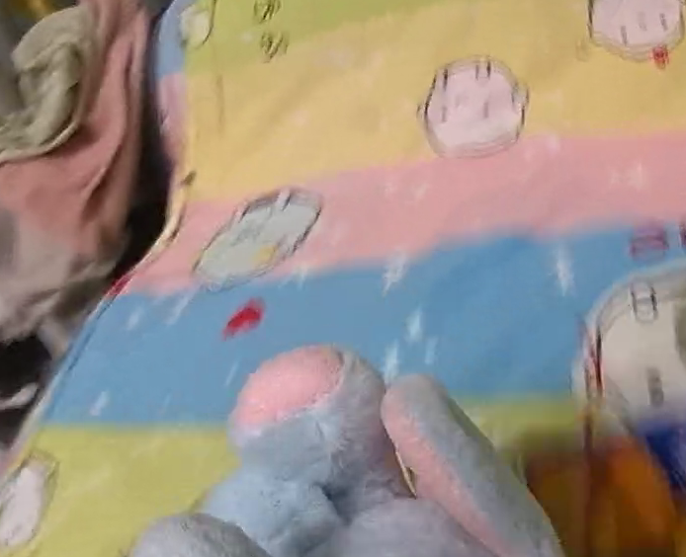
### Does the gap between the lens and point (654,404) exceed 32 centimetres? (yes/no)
no

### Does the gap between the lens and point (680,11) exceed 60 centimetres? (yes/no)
no

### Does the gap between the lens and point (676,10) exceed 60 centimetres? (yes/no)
no

